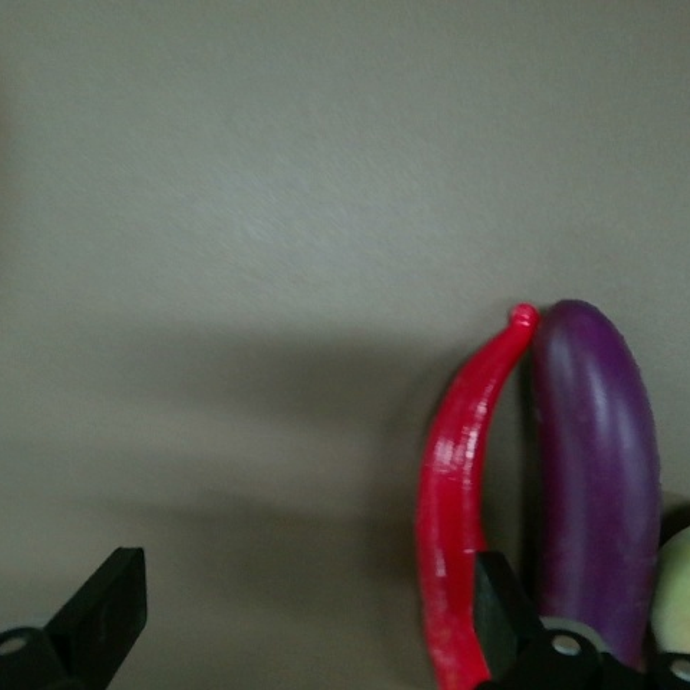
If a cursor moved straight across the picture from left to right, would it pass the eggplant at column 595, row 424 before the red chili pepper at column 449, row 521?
No.

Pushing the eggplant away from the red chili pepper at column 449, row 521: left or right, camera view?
Right.

